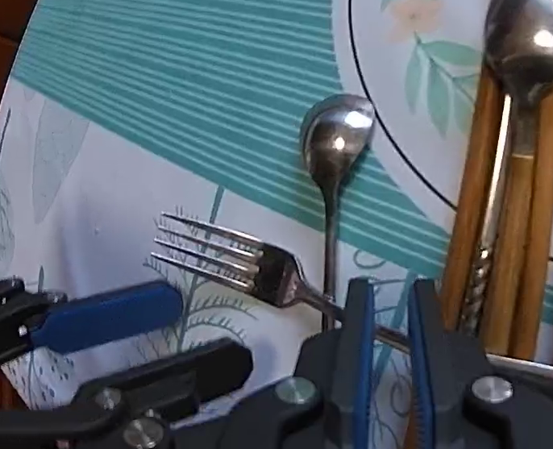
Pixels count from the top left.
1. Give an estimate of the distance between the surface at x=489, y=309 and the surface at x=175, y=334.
The segment joining the surface at x=489, y=309 and the surface at x=175, y=334 has a length of 128 millimeters.
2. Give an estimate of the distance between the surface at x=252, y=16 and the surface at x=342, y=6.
distance from the surface at x=252, y=16 to the surface at x=342, y=6 is roughly 41 millimeters
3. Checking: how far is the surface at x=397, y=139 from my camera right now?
From the lens, the surface at x=397, y=139 is about 153 millimeters away.
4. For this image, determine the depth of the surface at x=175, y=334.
From the lens, the surface at x=175, y=334 is about 203 millimeters away.
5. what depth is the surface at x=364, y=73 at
The camera sees the surface at x=364, y=73 at a depth of 161 millimeters.
